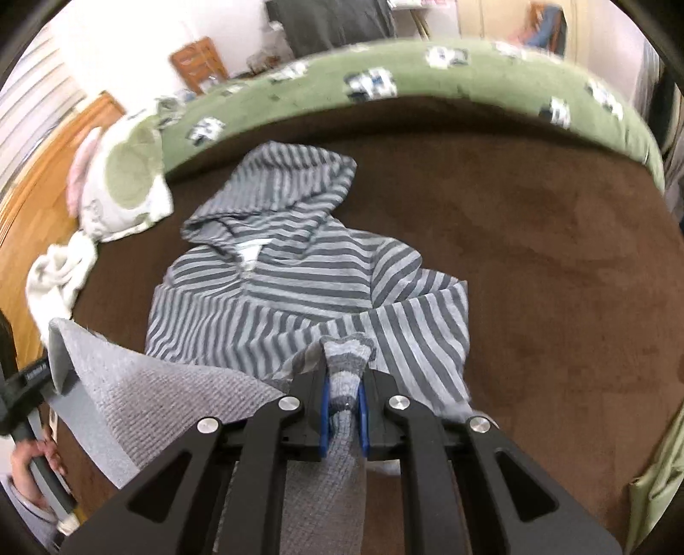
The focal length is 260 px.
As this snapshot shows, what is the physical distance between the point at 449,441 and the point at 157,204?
0.71 metres

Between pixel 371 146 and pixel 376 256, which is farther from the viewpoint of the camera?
pixel 371 146

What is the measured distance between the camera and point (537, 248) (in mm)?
280

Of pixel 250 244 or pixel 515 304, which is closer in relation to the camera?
pixel 515 304

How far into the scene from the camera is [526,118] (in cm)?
32.8

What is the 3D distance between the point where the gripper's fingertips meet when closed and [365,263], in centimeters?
19.8

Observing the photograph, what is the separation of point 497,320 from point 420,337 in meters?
0.10

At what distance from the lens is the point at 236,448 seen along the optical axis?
6.2 cm

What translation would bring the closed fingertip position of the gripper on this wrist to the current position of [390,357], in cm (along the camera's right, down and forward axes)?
(4.8, 3.7, 12.2)

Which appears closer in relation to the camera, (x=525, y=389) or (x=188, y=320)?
(x=525, y=389)

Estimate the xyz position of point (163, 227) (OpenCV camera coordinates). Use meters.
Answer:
(-0.426, -0.136, 0.515)

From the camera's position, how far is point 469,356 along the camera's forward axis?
0.25 meters

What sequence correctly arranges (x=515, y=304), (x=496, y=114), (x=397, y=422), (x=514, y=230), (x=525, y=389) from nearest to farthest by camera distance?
(x=397, y=422) → (x=525, y=389) → (x=515, y=304) → (x=514, y=230) → (x=496, y=114)

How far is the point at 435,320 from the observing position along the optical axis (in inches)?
10.53

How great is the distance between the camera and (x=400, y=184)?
1.257 feet

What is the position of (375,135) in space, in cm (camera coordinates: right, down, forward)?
(6.8, -29.2, 45.4)

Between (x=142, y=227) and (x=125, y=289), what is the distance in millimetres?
181

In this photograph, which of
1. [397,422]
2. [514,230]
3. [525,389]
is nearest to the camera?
[397,422]

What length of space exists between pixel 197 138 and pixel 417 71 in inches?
19.84

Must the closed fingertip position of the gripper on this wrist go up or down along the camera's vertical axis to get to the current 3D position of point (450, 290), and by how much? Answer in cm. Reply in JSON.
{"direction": "up", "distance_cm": 2.9}

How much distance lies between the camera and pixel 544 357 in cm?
21.9

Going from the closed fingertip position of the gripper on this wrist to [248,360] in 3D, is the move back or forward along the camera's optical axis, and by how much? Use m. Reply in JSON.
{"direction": "forward", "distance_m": 0.152}

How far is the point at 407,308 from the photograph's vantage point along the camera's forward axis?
277 millimetres

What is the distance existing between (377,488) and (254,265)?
32.0 centimetres

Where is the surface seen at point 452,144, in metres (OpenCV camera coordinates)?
(0.204, -0.256, 0.402)

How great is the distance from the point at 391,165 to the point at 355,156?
0.245 feet

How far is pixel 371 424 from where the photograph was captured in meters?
0.07
